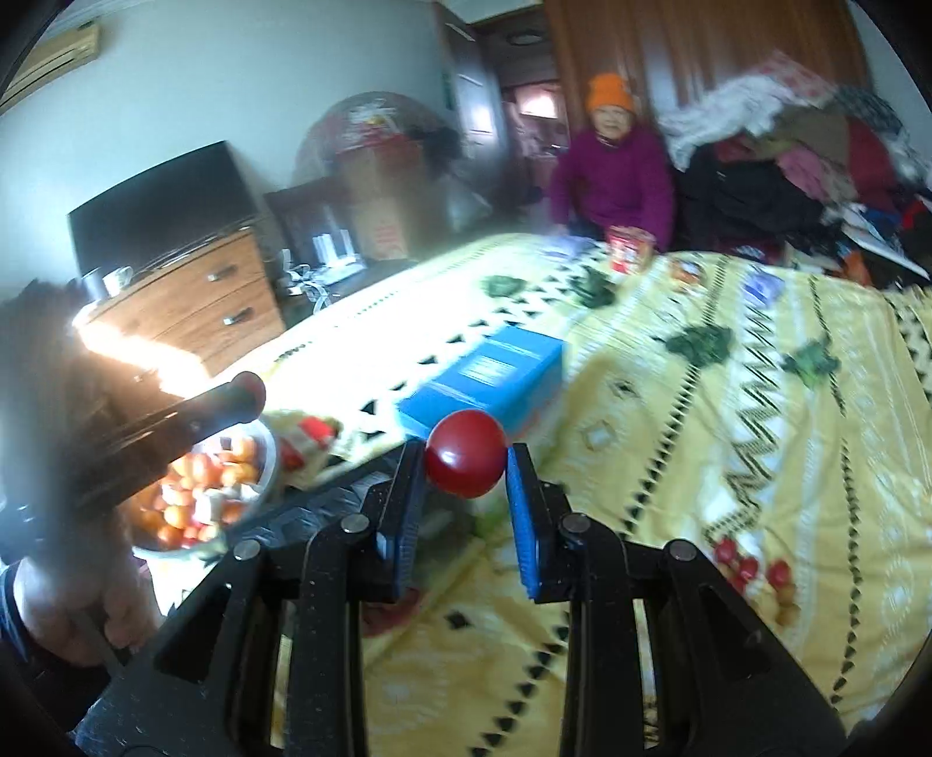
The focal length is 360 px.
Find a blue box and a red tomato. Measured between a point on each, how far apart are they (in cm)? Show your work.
Blue box: pixel (512, 374), depth ≈ 32.4 cm
Red tomato: pixel (467, 448), depth ≈ 11.1 cm
Difference across the image ≈ 5.0 cm
Depth difference = 32.4 - 11.1 = 21.3 cm
Total distance = √(difference across the image² + depth difference²) = √(5.0² + 21.3²) = 21.9 cm
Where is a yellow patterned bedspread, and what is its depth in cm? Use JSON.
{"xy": [755, 482], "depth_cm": 30.8}
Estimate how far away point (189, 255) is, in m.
0.958
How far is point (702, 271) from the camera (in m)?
0.731
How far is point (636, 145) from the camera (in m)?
1.052
